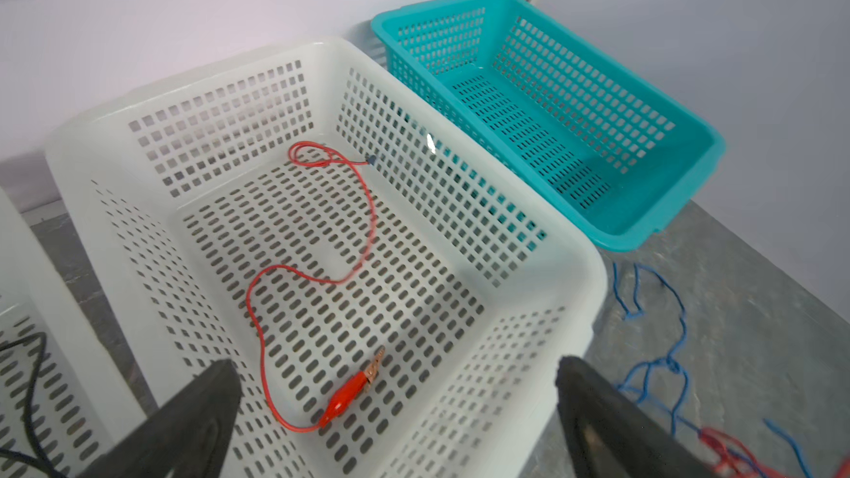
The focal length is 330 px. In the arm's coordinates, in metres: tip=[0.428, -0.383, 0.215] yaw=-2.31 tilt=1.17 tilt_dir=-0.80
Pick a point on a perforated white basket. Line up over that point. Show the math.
Perforated white basket: pixel (477, 291)
Spot straight below the gripper: (351, 444)
Error right in the picture ≈ 0.114 m
Error up in the picture ≈ 0.113 m
Picture right, in the arm's axes = (cos(yaw), sin(yaw)) = (cos(-2.31), sin(-2.31)) = (-0.674, -0.739)
Picture up, in the arm's axes = (-sin(yaw), cos(yaw)) = (0.739, -0.674)
Move = error right · picture right + error up · picture up = 0.114 · (-0.674, -0.739) + 0.113 · (0.739, -0.674) = (0.007, -0.160) m
Goal = tip + move = (0.428, -0.383) + (0.007, -0.160) = (0.435, -0.543) m
Distance to move = √(0.007² + (-0.160)²) = 0.160 m
Lined up before moving (within 0.02 m)? 0.160 ≥ 0.02, so no
